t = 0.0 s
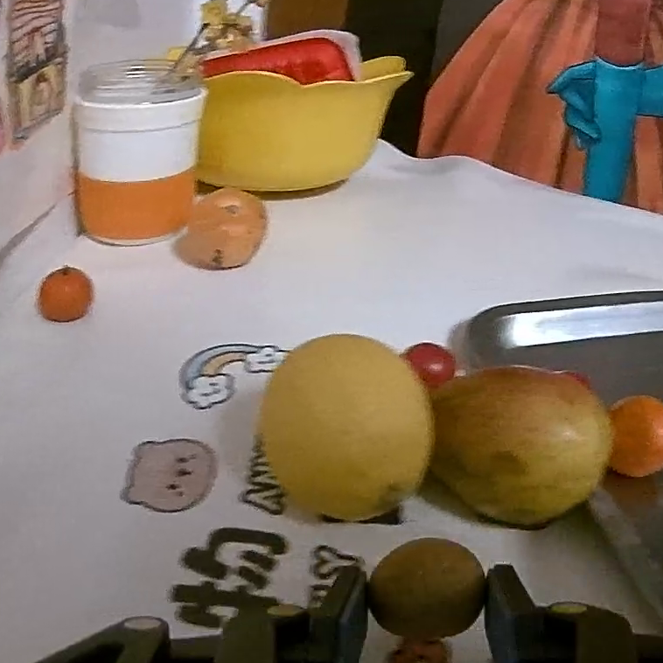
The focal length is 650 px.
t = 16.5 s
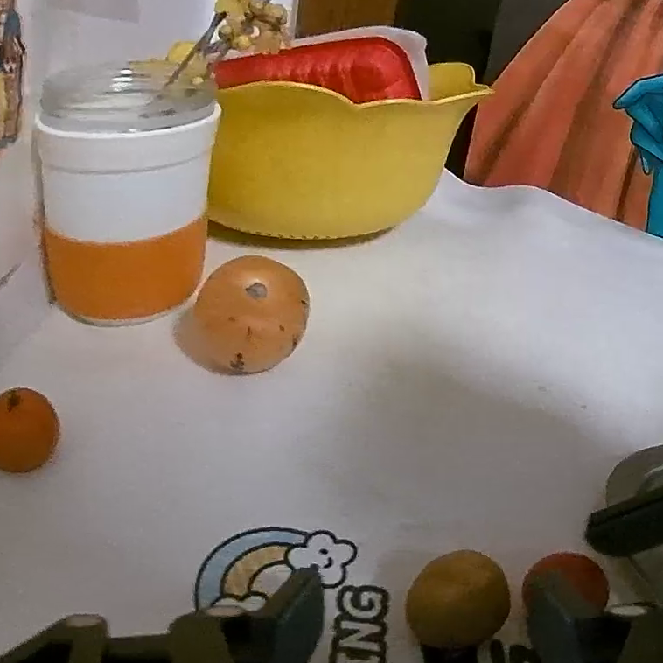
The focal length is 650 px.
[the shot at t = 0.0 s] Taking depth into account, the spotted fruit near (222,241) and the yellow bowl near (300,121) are 5 in apart.
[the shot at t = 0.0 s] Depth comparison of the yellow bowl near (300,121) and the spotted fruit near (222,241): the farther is the yellow bowl.
